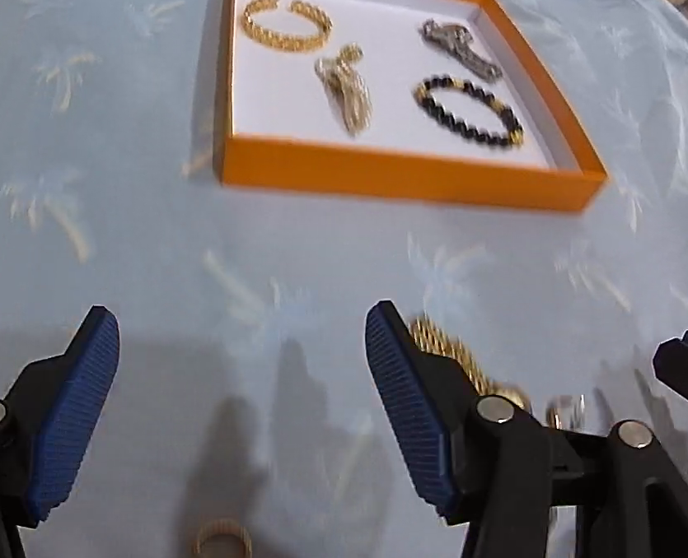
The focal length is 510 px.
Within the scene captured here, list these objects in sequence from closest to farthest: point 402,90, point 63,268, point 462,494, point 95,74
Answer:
1. point 462,494
2. point 63,268
3. point 95,74
4. point 402,90

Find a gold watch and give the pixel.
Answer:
(446,349)

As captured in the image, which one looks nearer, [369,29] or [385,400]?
[385,400]

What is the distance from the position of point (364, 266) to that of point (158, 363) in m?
0.094

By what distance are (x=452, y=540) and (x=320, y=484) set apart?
5.3 centimetres

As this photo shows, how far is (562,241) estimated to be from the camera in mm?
259

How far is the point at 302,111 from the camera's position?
10.19 inches

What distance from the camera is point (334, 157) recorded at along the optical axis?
0.689 ft

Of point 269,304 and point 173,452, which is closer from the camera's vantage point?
point 173,452

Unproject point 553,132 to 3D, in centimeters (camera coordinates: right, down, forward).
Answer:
(13.7, -8.6, 29.5)

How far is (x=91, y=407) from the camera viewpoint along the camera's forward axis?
3.66 inches

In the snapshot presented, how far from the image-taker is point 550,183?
0.246 meters

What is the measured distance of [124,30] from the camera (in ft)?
0.854

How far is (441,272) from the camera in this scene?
225 mm

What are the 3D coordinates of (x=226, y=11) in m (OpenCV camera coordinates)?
(-0.074, -0.179, 0.298)

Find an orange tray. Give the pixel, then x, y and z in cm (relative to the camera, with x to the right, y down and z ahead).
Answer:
(404, 172), at (2.8, -4.7, 22.4)

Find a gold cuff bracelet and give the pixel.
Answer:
(287, 21)

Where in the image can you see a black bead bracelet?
(468, 110)

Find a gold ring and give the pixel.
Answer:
(221, 544)

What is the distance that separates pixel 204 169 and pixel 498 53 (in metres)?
0.253

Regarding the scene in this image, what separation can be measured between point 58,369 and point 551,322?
20.8 centimetres

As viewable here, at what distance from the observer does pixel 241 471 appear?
0.512 ft
